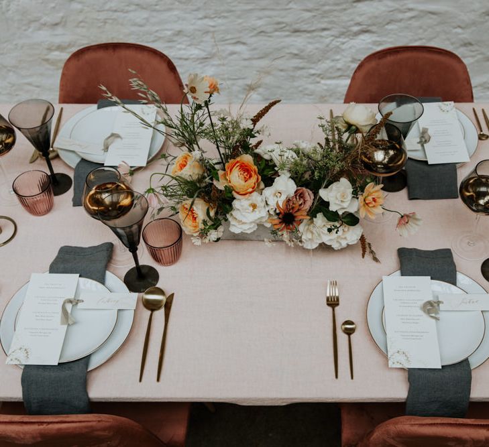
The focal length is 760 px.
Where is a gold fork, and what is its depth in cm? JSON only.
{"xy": [333, 305], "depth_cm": 155.1}
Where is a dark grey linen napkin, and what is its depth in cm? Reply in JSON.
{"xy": [69, 374], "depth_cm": 145.7}
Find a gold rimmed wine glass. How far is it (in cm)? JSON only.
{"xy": [129, 233], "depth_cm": 150.2}
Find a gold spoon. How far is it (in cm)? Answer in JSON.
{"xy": [151, 305], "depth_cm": 155.8}
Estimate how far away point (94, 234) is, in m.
1.685
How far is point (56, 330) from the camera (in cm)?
150.3
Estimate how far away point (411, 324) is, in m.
1.497
